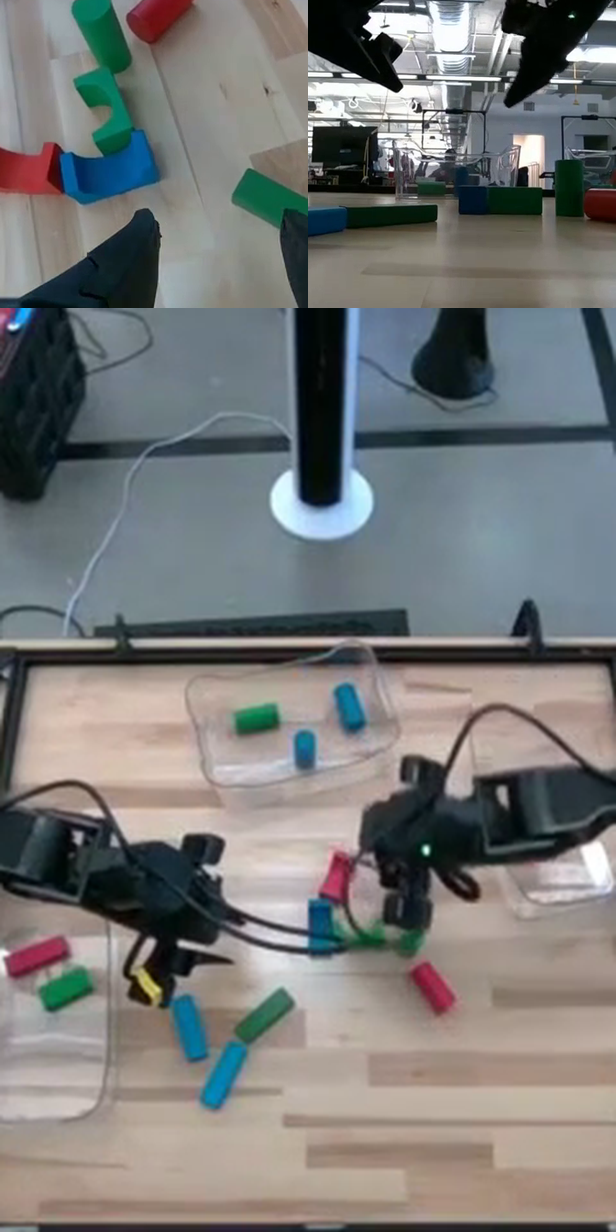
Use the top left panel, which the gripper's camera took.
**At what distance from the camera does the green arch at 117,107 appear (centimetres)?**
It's roughly 26.1 centimetres from the lens.

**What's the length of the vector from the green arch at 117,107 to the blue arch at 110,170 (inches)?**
They're about 1.8 inches apart.

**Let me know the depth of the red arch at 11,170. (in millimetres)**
Maybe 274 millimetres.

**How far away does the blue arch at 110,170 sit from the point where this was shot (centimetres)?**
The blue arch at 110,170 sits about 26.0 centimetres away.

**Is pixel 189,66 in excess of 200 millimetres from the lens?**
Yes

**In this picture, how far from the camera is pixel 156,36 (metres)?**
About 0.310 metres.

